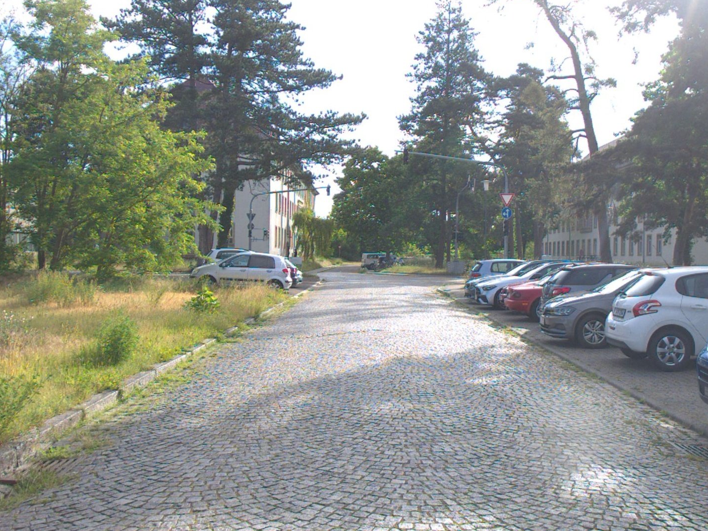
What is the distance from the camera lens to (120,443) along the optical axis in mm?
6877

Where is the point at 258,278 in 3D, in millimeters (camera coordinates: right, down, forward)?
(-3523, 445, 29550)

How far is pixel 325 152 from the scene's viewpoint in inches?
1973

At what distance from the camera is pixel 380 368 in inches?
429

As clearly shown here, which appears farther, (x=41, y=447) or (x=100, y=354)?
(x=100, y=354)

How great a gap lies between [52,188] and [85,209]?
291 cm

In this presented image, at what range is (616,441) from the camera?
7.06 m

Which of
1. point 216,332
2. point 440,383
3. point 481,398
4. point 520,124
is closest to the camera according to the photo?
point 481,398

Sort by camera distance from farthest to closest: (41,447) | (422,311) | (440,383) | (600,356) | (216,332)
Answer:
(422,311) > (216,332) > (600,356) > (440,383) > (41,447)

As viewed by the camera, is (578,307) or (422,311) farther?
(422,311)

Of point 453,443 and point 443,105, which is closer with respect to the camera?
point 453,443

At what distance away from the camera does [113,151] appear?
91.2 feet

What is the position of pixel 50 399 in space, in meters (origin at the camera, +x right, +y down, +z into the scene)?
(-2.89, 1.22, 7.69)

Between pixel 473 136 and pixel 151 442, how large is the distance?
68.9 meters

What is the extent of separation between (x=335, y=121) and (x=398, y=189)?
953 inches

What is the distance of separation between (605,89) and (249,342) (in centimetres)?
3820

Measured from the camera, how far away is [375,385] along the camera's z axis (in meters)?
9.57

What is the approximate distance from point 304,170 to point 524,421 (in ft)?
149

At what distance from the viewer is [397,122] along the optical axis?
246 feet

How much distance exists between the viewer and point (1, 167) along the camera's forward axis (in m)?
28.6

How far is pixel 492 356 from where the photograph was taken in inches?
504

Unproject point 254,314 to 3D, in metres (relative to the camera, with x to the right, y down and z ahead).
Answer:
(-2.44, 1.13, 19.72)

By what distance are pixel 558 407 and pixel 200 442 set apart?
382 cm
